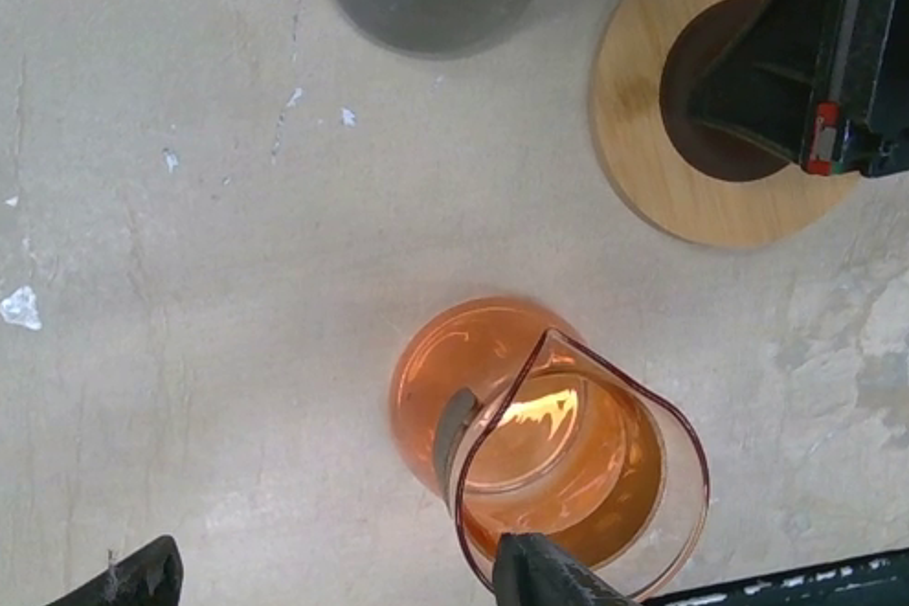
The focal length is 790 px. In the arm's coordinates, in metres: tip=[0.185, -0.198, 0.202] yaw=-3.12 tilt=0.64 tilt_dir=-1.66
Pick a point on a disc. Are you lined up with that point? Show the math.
Disc: at (700, 208)
Where the gripper would land, going straight down: (339, 390)
Error right in the picture ~ 0.147 m
Error up in the picture ~ 0.076 m
Picture right, in the arm's axes = (cos(yaw), sin(yaw)) = (cos(-3.12), sin(-3.12)) = (-1.000, -0.022)
Picture up, in the arm's axes = (-sin(yaw), cos(yaw)) = (0.022, -1.000)
Move = error right * picture right + error up * picture up = 0.147 * (-1.000, -0.022) + 0.076 * (0.022, -1.000) = (-0.145, -0.079) m
Target = tip + move = (0.185, -0.198) + (-0.145, -0.079) = (0.040, -0.277) m
Distance to move = sqrt((-0.145)**2 + (-0.079)**2) = 0.165 m
Lined up (within 0.02 m)? 0.165 >= 0.02, so no
